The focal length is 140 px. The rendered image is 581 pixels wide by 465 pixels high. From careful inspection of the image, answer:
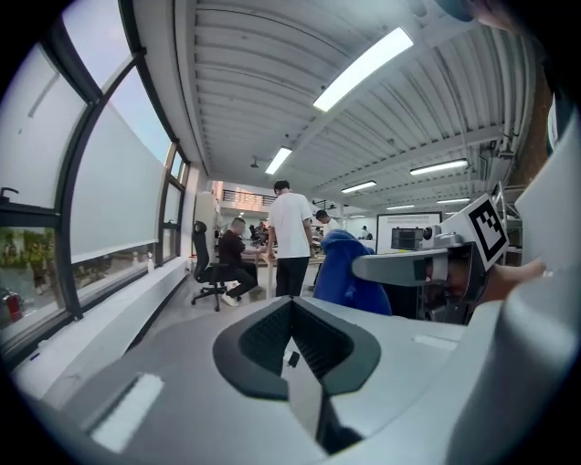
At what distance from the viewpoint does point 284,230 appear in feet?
4.46

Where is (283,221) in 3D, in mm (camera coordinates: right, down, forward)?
(-68, -110, 1364)

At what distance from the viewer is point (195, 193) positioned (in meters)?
2.74

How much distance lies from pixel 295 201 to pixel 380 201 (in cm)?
467.8

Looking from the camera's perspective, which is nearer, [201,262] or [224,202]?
[201,262]

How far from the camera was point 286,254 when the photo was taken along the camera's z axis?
1.35 m

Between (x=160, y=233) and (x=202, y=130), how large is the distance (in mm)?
1967

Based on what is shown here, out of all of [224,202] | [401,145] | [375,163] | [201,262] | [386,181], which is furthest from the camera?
[224,202]

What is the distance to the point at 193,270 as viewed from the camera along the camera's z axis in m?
2.38

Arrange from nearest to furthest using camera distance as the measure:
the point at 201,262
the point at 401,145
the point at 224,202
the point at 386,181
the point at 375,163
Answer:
the point at 201,262 → the point at 401,145 → the point at 375,163 → the point at 386,181 → the point at 224,202

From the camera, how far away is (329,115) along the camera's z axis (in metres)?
1.52

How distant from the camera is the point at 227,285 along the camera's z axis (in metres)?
2.25

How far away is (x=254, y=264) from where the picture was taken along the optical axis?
2.27 metres

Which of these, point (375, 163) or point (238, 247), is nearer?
point (238, 247)

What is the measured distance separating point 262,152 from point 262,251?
2.31 meters

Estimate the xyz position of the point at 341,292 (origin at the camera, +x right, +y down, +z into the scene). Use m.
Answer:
(0.052, 0.062, 0.130)

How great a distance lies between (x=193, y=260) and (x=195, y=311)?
132.1 centimetres

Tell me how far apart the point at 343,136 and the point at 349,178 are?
1.72 meters

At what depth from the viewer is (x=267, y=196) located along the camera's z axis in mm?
5016

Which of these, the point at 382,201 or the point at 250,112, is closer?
the point at 250,112

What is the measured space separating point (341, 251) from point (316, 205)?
5.11 metres

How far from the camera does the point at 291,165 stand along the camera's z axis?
136.56 inches

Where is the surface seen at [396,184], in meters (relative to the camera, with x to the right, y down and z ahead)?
(3.407, -1.508, 3.645)
